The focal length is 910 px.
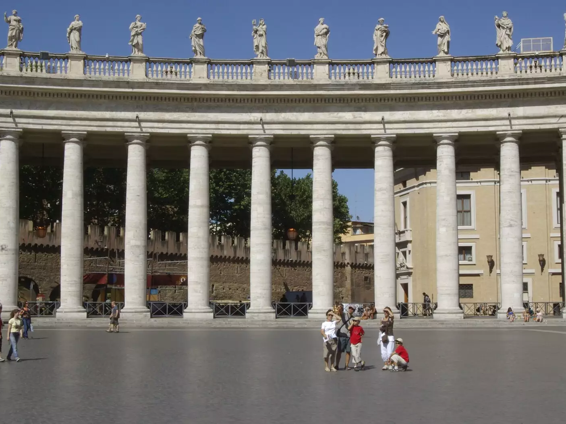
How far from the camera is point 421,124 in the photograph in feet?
174

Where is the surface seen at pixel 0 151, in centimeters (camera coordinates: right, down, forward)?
(-1600, -346, 5163)

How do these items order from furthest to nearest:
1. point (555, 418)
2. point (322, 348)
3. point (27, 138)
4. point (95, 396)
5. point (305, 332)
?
point (27, 138) > point (305, 332) > point (322, 348) > point (95, 396) > point (555, 418)

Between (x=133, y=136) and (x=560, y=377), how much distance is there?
3460 cm

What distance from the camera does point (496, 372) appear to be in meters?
24.4

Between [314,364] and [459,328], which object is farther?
[459,328]

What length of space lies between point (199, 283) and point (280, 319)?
514cm

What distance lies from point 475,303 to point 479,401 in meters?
40.9

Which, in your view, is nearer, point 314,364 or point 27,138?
point 314,364

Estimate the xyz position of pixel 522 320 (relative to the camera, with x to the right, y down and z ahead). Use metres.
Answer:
(13.35, 6.07, 50.60)

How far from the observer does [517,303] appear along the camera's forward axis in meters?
51.5

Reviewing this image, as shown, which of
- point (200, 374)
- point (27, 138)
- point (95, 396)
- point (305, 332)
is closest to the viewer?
point (95, 396)

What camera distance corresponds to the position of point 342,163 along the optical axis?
2381 inches

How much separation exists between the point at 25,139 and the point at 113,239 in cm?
2605

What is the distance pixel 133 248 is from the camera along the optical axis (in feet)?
171

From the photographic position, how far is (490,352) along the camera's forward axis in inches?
1208

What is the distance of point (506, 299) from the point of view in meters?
51.6

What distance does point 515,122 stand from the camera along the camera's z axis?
52288 millimetres

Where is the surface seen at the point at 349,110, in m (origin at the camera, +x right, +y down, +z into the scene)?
(3.88, -5.95, 53.42)

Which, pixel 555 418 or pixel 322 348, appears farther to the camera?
pixel 322 348

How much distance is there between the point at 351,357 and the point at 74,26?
30.8 metres

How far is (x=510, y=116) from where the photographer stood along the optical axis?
5226 centimetres

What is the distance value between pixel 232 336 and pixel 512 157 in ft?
68.6
